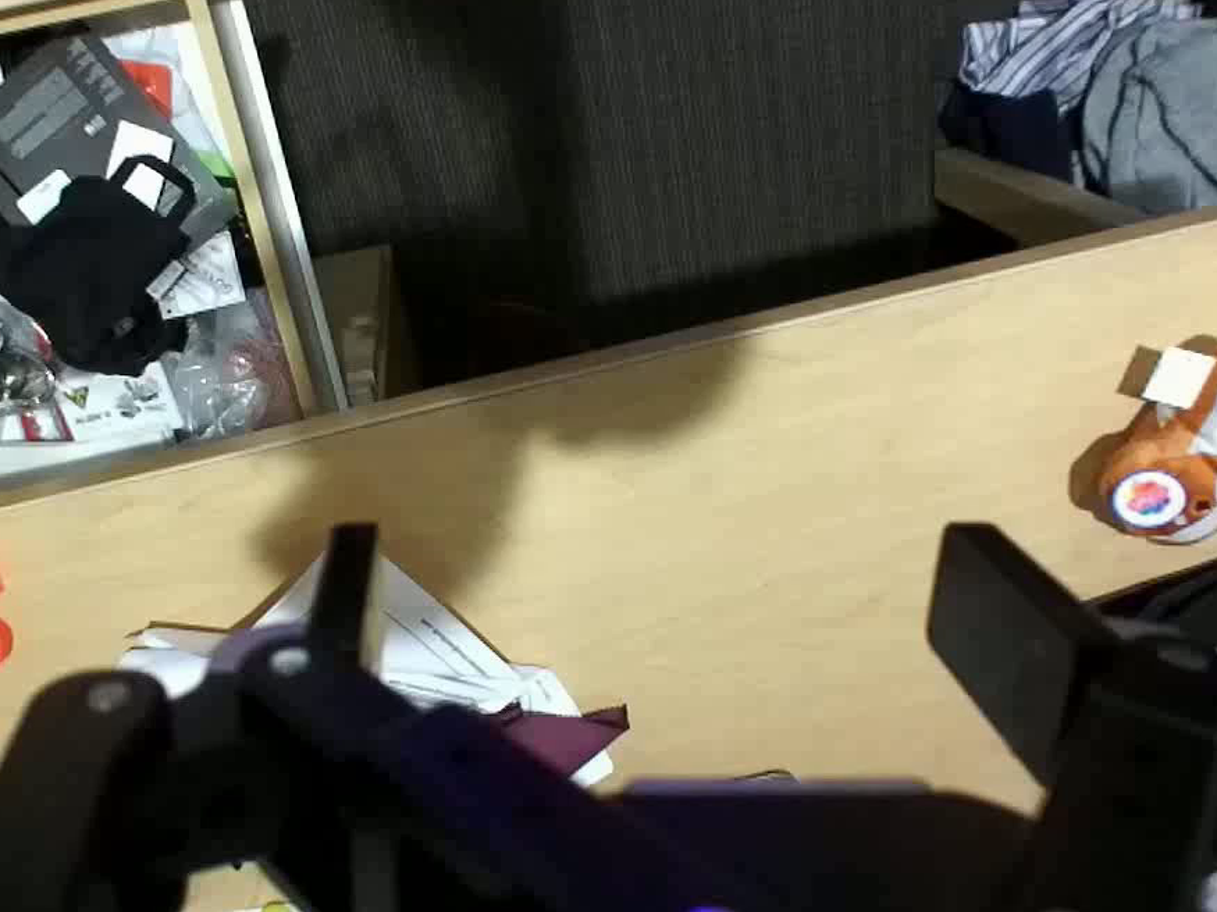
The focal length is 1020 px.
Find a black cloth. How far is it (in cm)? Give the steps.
Pixel: (1007, 129)
Opposite edges: (948, 102), (1068, 140)
Size in the image = sqrt((1068 - 948)^2 + (140 - 102)^2) = 126 px
Actual size ≈ 14.3 cm
Depth = focal length * actual size / size in the image = 1020 * 14.3 / 126 = 115.8 cm
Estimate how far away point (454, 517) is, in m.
0.643
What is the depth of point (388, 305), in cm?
111.0
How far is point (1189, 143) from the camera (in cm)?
111.0
